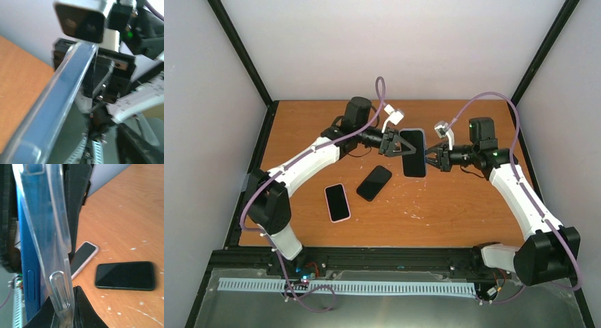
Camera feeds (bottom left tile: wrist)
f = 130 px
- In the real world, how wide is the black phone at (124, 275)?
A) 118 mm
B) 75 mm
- B
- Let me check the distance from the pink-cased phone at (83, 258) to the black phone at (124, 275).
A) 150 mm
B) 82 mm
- A
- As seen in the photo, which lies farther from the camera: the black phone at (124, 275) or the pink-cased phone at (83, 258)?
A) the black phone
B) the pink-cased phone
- B
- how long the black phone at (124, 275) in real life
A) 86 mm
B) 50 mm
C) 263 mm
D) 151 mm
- D
